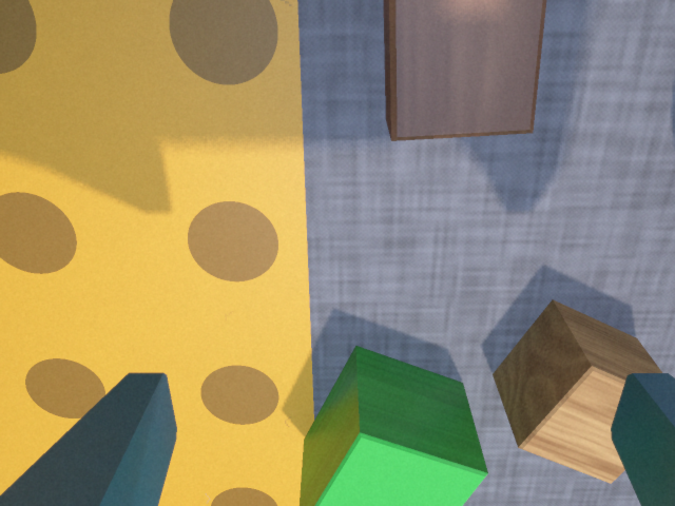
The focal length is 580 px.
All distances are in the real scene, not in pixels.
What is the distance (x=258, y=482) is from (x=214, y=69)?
142mm

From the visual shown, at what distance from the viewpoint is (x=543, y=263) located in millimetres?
163

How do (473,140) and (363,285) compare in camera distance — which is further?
(363,285)

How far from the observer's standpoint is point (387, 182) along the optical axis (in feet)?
0.496

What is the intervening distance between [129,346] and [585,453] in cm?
13.4

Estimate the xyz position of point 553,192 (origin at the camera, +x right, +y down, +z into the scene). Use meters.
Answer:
(0.056, -0.016, 0.152)

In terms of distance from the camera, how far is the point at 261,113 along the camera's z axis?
0.469 ft

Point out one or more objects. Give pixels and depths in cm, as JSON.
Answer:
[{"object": "cube", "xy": [570, 388], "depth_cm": 14.5}, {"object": "block", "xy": [391, 439], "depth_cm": 14.7}]

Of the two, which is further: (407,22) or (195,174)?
(195,174)

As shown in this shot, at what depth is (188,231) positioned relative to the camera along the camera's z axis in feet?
0.519

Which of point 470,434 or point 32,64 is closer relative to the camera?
point 32,64

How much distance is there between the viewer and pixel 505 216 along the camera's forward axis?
0.511 feet

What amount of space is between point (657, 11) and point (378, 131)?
6.8cm

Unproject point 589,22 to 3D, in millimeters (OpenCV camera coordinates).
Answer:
(57, -52, 133)

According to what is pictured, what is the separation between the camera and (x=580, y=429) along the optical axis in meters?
0.151

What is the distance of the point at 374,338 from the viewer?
0.575 ft

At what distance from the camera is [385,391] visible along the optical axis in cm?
16.2

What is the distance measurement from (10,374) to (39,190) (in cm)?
6.7
